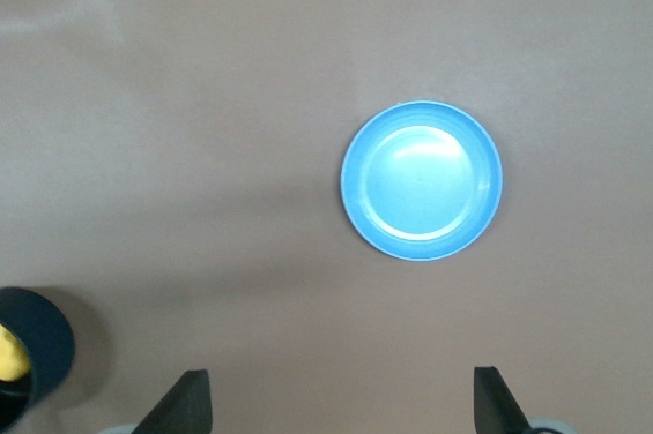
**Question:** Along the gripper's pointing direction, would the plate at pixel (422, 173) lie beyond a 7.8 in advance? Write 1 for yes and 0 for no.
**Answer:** 1

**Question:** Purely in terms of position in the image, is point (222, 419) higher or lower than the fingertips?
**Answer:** lower

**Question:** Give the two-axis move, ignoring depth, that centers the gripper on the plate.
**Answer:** 3.0 in to the right, 2.5 in up

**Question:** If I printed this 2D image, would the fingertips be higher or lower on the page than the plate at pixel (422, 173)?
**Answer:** lower

